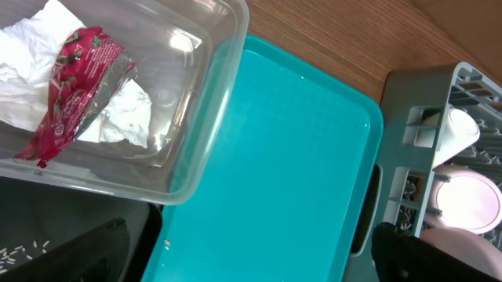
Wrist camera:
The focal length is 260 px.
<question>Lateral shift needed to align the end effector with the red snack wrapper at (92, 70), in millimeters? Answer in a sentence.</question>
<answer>The left/right displacement of the red snack wrapper at (92, 70) relative to the tool tip is 133 mm to the left.</answer>
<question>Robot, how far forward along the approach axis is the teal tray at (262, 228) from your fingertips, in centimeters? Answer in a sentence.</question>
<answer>In the pointing direction, the distance still to close between the jaws and the teal tray at (262, 228) is 19.7 cm.</answer>
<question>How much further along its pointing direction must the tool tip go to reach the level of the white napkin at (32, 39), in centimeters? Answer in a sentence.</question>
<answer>The forward offset of the white napkin at (32, 39) from the gripper's fingertips along the gripper's axis is 16.1 cm.</answer>
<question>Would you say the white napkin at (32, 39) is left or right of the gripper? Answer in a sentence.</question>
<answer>From the hand's current position, the white napkin at (32, 39) is to the left.</answer>
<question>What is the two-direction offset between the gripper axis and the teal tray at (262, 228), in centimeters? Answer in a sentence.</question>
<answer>It's 1.4 cm to the right and 19.5 cm down in the gripper's frame.</answer>
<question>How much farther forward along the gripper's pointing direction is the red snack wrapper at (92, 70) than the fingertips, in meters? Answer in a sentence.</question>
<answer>Projected onto the approach axis, the distance from the fingertips to the red snack wrapper at (92, 70) comes to 0.145 m.</answer>
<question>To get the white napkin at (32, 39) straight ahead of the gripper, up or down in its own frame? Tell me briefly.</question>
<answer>Move up.</answer>
